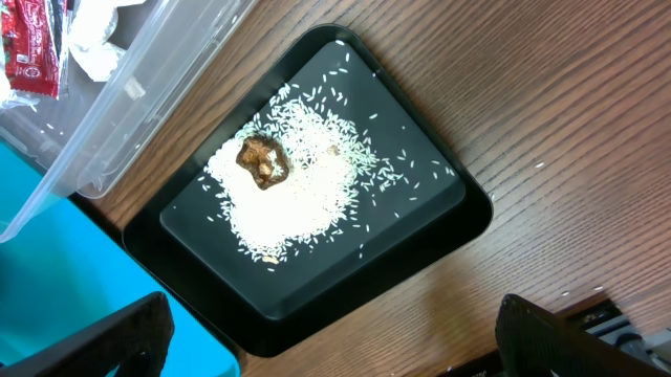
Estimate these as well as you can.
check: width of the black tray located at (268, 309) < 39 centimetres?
yes
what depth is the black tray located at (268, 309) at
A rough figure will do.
14 inches
